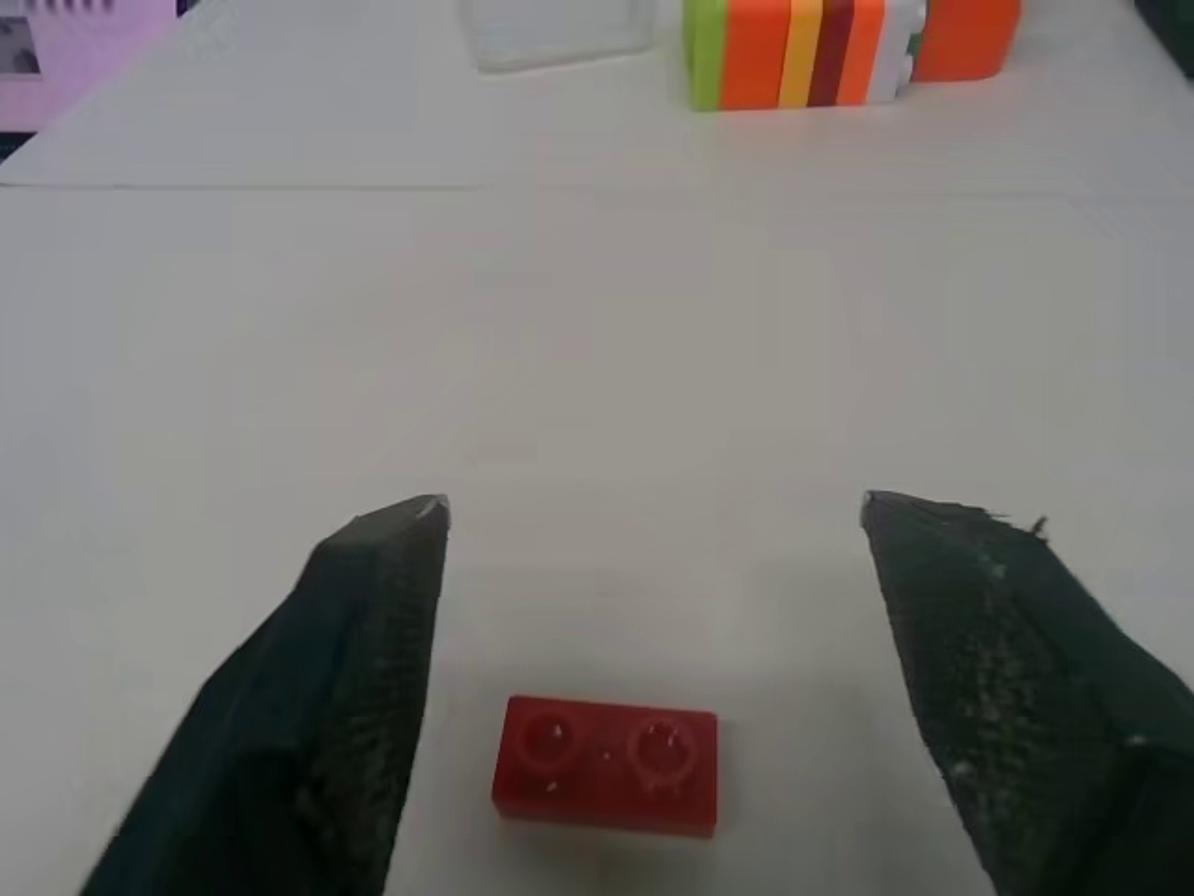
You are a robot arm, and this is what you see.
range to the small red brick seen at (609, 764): 11 centimetres
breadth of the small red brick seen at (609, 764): 2 centimetres
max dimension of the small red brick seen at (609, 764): 3 centimetres
